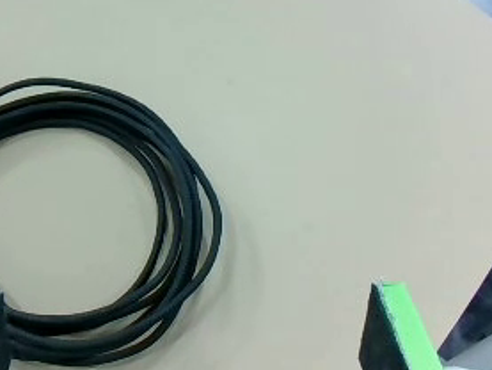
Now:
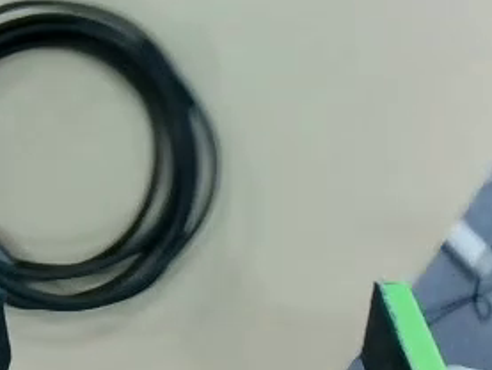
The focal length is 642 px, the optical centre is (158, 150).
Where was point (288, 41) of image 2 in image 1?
[292, 130]
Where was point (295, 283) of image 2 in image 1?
[306, 356]
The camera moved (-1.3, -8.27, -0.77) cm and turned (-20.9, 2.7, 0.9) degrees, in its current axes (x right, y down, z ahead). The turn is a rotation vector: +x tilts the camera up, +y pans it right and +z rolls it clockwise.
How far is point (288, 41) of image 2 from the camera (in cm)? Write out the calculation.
Match in image 1: (292, 130)
Lens distortion: small
Corrected for the turn = (292, 130) rotated by (20.9, -2.7, -0.9) degrees = (268, -119)
Parallax in y = -119 - 41 = -160 px
Pixels from centre = -119 - 150 = -269 px
Depth = (focal length * move down - pixels from centre * move ahead) / parallax = (642 * (-8.27) - (-269) * (-0.77)) / (-160) = (-5309.34 - 207.13) / (-160) = -5516.47 / (-160) = 34.5 cm
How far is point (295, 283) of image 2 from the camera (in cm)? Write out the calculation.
Match in image 1: (306, 356)
Lens distortion: too large to triangulate
Depth by eye: about 32.2 cm
